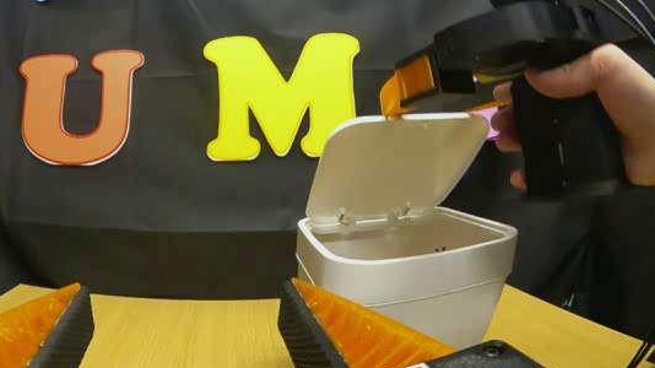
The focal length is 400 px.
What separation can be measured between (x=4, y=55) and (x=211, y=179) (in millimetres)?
652

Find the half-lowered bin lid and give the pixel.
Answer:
(394,164)

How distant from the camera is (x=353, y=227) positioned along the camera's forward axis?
0.49 metres

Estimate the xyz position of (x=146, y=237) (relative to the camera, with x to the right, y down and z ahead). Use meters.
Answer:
(-0.382, 0.142, 0.781)

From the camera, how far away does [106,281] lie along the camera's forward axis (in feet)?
2.50

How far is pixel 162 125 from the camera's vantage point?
798 mm

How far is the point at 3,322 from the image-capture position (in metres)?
0.09

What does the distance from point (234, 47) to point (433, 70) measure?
0.69 metres

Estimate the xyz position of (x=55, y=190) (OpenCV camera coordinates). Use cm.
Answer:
(-59.9, 3.7, 72.7)

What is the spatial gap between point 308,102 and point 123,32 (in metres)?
0.49

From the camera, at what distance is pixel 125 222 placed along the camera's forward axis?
2.541ft

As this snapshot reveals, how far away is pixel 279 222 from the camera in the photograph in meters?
0.87

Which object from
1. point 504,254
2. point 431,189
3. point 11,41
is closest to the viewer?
point 504,254

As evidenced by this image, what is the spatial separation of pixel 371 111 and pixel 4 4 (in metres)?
1.02

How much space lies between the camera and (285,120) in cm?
87.0

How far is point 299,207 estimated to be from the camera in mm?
886

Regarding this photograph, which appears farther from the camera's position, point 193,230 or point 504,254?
point 193,230

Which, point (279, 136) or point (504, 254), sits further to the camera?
point (279, 136)
